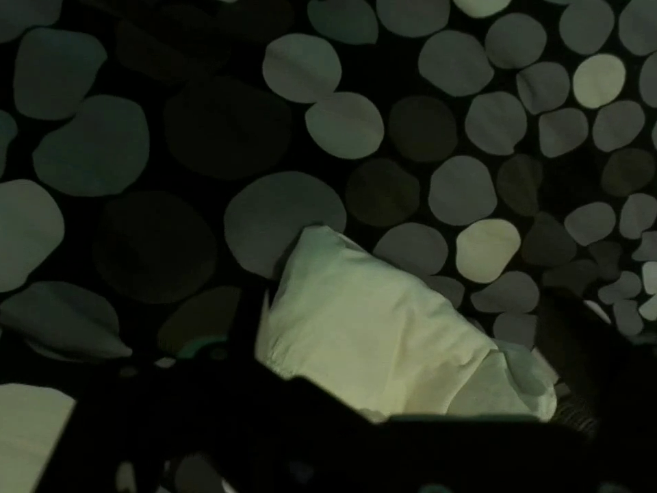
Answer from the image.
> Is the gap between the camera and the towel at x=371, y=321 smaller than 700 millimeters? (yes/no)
Yes
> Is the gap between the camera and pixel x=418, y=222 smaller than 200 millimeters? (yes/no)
No
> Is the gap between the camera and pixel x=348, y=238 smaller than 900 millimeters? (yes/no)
Yes
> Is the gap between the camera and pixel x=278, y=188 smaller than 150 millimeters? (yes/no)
No
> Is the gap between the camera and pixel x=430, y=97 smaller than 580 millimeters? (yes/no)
Yes
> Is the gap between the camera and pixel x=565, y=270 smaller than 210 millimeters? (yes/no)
No
